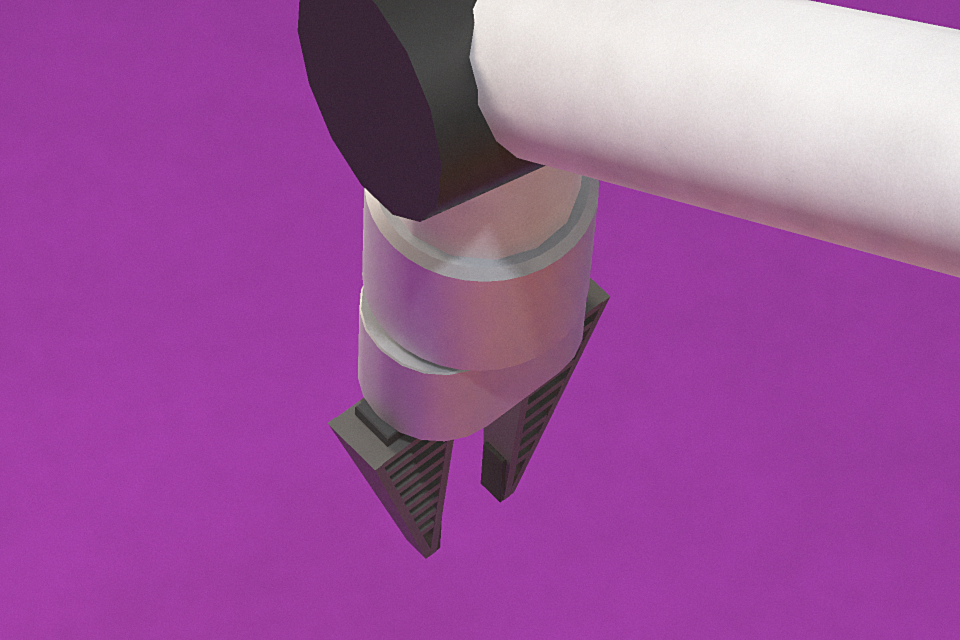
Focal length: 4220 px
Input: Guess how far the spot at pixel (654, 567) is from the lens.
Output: around 2.53 m
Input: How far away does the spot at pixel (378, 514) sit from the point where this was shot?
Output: around 2.58 m
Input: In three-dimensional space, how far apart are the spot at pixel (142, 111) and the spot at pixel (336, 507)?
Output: around 0.44 m
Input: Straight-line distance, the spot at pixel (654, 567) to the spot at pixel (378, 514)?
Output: around 0.18 m
